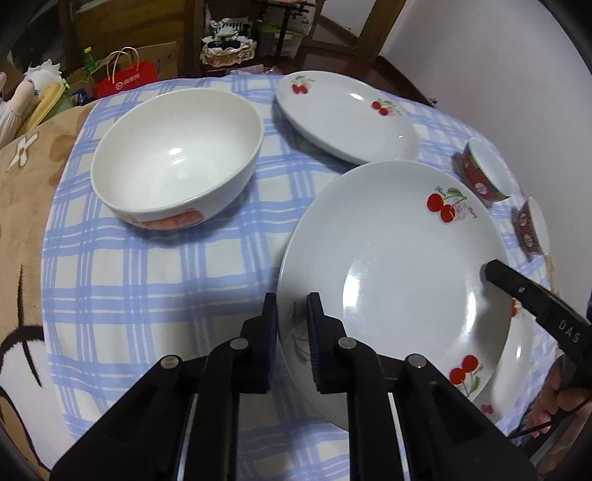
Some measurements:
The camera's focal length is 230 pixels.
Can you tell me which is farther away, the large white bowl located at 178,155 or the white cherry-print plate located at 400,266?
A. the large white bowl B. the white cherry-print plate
A
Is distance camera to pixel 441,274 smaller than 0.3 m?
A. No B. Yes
B
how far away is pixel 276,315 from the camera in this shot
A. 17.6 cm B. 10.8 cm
B
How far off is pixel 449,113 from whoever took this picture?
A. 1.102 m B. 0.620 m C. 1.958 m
A
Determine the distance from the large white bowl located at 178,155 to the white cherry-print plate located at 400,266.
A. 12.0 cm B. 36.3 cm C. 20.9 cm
C
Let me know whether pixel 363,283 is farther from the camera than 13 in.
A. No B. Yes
A
